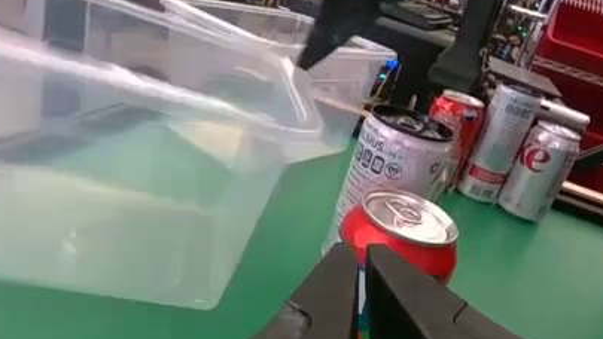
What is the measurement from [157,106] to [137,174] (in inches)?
1.97

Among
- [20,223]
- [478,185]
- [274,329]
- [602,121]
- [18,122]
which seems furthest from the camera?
[602,121]

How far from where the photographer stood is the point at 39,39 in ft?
1.302

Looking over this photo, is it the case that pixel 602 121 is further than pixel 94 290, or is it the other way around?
pixel 602 121

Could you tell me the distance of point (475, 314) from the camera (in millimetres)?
70

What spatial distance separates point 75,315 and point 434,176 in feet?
0.754

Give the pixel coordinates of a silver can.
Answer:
[396,159]

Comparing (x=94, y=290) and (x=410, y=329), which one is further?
(x=94, y=290)

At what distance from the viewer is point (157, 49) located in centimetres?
42.2

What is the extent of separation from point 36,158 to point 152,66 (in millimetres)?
196

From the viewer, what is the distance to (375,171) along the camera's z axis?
0.284 meters

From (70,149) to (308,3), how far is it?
0.983 metres

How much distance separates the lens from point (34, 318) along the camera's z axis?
281 mm

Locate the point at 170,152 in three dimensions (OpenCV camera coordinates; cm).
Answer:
(-6.7, -0.9, 25.2)

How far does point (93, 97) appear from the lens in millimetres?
230

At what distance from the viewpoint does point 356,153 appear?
296mm

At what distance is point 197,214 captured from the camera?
279mm

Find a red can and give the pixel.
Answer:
(428,257)

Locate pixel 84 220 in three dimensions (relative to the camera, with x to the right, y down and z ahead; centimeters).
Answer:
(-12.3, 2.9, 27.7)
